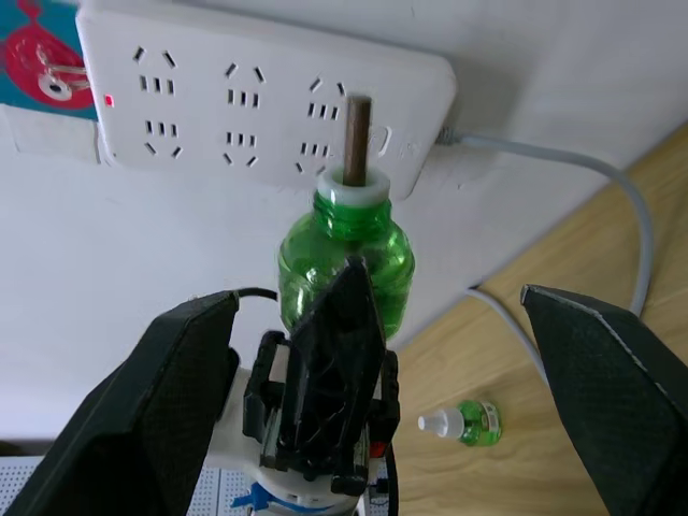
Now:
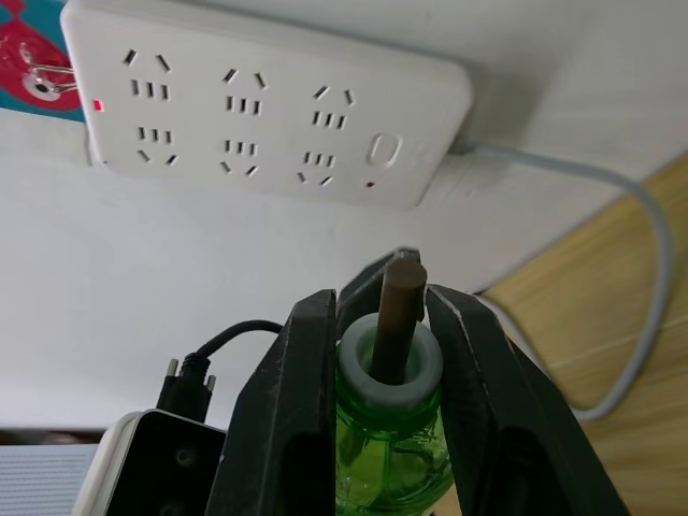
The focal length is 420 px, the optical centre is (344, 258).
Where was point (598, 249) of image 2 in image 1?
[585, 237]
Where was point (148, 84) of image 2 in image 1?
[156, 79]
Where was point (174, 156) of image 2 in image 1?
[179, 148]
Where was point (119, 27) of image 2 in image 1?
[129, 26]
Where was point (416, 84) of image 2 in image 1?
[403, 76]
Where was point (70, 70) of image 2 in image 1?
[82, 69]
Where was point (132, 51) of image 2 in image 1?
[141, 48]
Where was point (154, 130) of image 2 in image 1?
[160, 124]
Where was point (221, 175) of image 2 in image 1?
[224, 167]
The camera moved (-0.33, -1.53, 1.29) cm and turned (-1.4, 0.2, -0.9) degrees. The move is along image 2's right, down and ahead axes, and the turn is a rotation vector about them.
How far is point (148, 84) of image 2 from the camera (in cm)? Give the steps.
Match in image 1: (156, 79)
Lens distortion: small
With the camera's turn undone = (156, 79) rotated by (1.4, -0.2, 0.9) degrees = (155, 63)
Disparity in y = 63 - 84 = -21 px
Pixels from centre = 63 - 258 = -195 px
Depth = (focal length · move down - pixels from centre · move ahead) / disparity = (420 · (-1.53) - (-195) · 1.29) / (-21) = (-642.6 - (-251.55)) / (-21) = -391.05 / (-21) = 18.6 cm
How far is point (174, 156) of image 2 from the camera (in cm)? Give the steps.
Match in image 1: (179, 148)
Lens distortion: small
With the camera's turn undone = (179, 148) rotated by (1.4, -0.2, 0.9) degrees = (178, 134)
Disparity in y = 134 - 156 = -22 px
Pixels from centre = 134 - 258 = -124 px
Depth = (focal length · move down - pixels from centre · move ahead) / disparity = (420 · (-1.53) - (-124) · 1.29) / (-22) = (-642.6 - (-159.96)) / (-22) = -482.64 / (-22) = 21.9 cm
